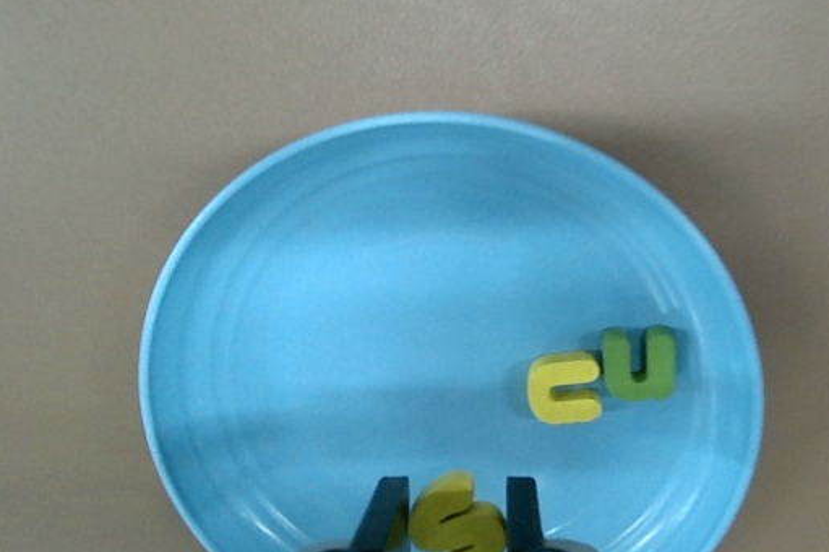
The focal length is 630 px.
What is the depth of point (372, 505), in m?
0.145
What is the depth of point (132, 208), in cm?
20.8
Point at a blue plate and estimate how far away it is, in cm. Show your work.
Location: (354, 309)
Endpoints: (141, 350), (752, 341)
Size in the image = √((752 - 141)² + (350 - 341)²) = 611 px
Physical size ≈ 18.7 cm
Distance from the camera = focal length · physical size / size in the image = 630 · 18.7 / 611 = 19.3 cm
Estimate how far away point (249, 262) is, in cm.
20.1
